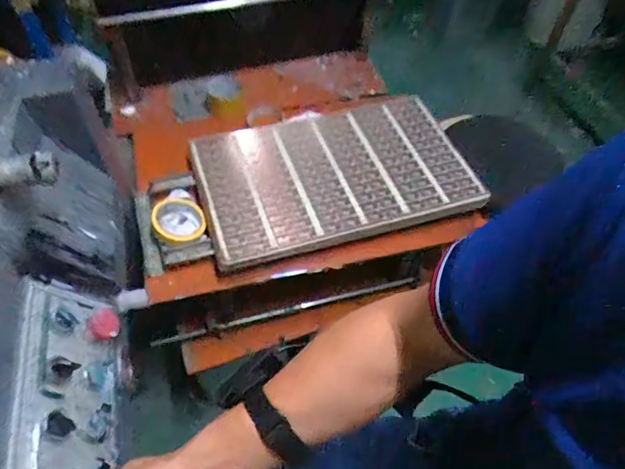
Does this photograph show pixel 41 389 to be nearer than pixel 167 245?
Yes

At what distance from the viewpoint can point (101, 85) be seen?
1.06m

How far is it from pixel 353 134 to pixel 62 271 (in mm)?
598

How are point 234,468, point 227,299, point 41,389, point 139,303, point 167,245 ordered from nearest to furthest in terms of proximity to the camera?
point 234,468 < point 41,389 < point 139,303 < point 167,245 < point 227,299

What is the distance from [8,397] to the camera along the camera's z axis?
1.398 feet

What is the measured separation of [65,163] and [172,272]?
0.24m

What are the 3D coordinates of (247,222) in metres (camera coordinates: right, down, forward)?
(-0.113, -0.020, 0.785)

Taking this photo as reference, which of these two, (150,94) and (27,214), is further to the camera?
(150,94)

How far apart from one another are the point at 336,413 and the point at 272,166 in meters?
0.55

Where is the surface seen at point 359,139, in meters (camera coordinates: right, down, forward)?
(0.095, -0.195, 0.929)

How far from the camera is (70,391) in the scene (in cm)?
48.8

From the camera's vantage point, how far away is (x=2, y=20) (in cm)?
119.2

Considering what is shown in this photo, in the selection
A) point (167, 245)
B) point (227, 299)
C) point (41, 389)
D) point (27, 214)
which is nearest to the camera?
point (41, 389)

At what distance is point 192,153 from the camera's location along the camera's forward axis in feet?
2.94

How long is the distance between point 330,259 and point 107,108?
65.2 cm

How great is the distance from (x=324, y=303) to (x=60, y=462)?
2.075ft

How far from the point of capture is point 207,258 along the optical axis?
0.78 m

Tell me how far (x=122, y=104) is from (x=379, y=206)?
62.1 centimetres

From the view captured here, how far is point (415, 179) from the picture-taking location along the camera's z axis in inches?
34.98

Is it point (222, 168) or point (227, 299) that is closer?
point (222, 168)

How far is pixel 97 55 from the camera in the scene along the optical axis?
1036 mm

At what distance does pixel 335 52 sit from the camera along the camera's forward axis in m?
1.14

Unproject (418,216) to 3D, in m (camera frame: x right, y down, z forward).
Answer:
(0.202, -0.035, 0.862)
